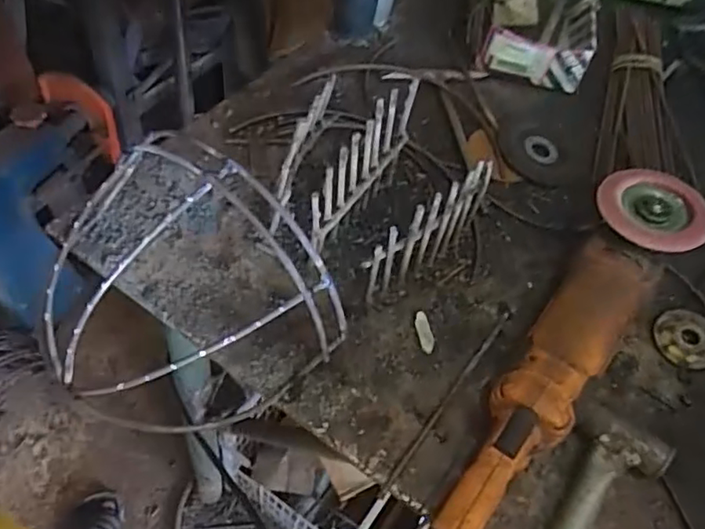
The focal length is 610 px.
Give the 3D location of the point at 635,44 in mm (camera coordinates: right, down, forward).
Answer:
(360, -280, 782)

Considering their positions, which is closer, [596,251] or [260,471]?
[596,251]

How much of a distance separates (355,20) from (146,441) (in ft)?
3.27

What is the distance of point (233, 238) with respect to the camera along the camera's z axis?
0.55 meters

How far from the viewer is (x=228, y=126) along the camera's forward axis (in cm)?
62.0

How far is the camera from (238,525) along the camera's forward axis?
122.7 centimetres

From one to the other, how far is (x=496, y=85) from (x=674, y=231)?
0.32 meters

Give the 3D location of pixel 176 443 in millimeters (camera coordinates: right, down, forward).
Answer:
(-378, 386, 1298)

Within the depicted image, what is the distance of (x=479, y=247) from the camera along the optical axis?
0.59m

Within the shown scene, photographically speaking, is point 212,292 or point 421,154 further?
point 421,154

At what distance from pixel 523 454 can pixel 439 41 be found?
55.0cm

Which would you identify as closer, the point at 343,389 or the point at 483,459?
the point at 483,459

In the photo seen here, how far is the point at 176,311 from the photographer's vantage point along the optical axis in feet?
1.63

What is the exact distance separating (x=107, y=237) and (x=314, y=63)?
32.9 centimetres

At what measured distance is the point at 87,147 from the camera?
1.30 metres

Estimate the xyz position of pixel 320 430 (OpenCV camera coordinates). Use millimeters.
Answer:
(-24, 125, 458)

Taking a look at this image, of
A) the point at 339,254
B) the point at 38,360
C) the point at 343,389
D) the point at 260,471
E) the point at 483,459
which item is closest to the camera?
the point at 483,459

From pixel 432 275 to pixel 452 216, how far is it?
61 millimetres

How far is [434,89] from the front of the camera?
2.349ft

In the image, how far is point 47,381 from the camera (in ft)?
4.22

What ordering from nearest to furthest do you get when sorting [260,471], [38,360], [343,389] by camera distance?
[343,389], [260,471], [38,360]

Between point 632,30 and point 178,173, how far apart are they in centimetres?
61.8

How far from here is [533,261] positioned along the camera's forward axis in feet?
1.93
